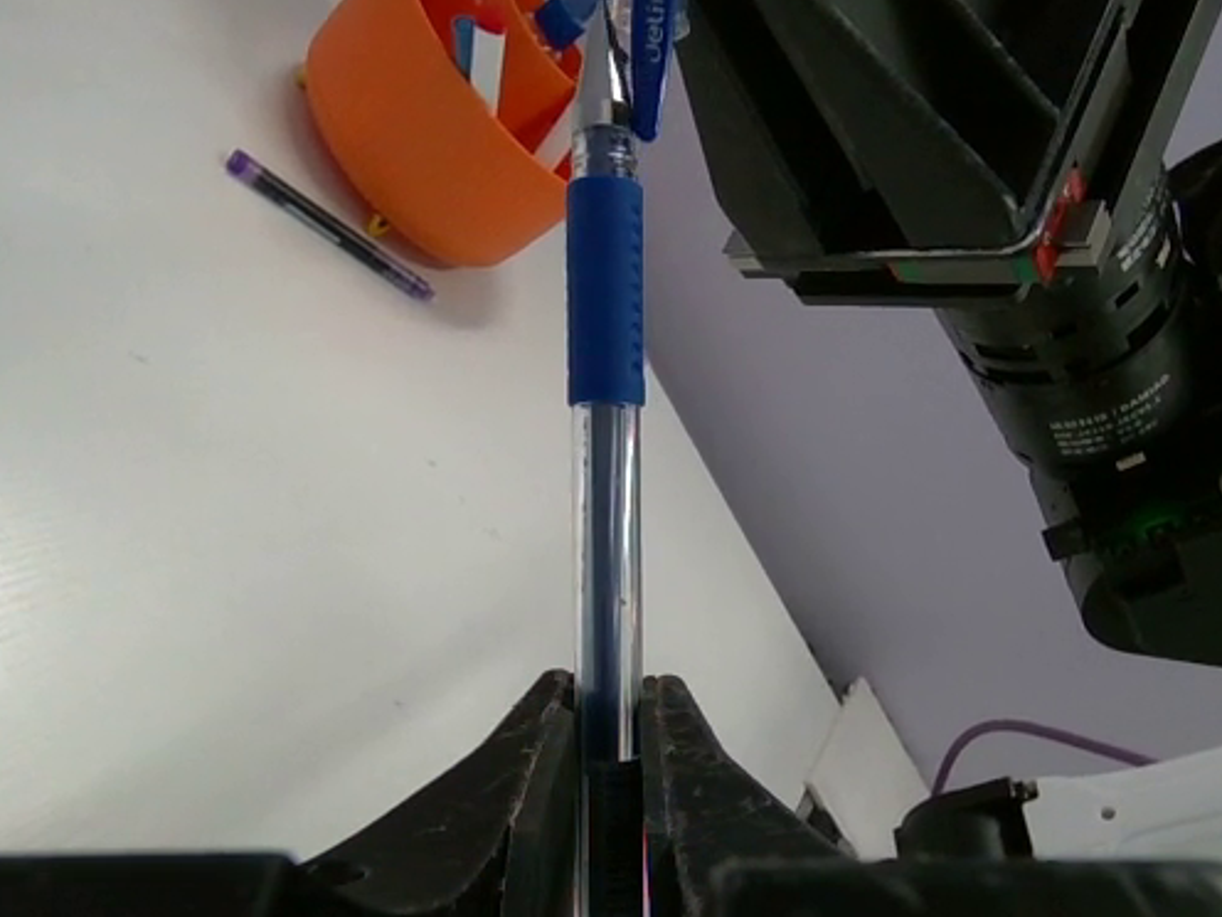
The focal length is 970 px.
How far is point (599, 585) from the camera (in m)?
0.13
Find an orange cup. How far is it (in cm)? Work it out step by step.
Location: (422, 146)
Opposite edges: (316, 123), (553, 123)
Apparent span = 553 − 316 = 237 px
Real span ≈ 11.3 cm
Depth = focal length × real span ÷ apparent span = 970 × 11.3 ÷ 237 = 46.2 cm
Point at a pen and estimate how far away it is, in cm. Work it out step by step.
Location: (240, 163)
Opposite edges: (229, 157), (429, 297)
Apparent span = √((429 − 229)² + (297 − 157)²) = 244 px
Real span ≈ 11.2 cm
Depth = focal length × real span ÷ apparent span = 970 × 11.2 ÷ 244 = 44.5 cm
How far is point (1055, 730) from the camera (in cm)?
75.3
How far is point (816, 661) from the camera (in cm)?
73.9
